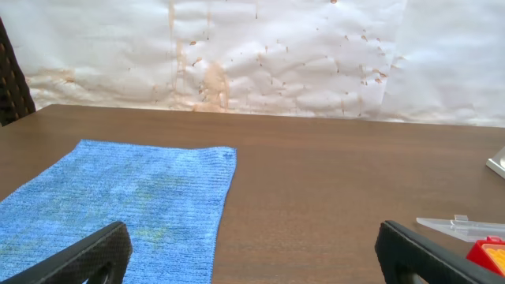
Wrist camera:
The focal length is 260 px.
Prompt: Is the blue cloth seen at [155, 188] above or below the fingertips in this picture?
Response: The blue cloth seen at [155, 188] appears above the fingertips in the picture.

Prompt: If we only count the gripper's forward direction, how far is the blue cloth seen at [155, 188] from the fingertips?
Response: 0.221 m ahead.

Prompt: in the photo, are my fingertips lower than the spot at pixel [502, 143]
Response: Yes.

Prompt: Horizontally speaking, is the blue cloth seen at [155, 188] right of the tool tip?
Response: no

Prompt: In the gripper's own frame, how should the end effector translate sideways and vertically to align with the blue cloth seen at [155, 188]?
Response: Shift 0.148 m to the left and 0.149 m down.

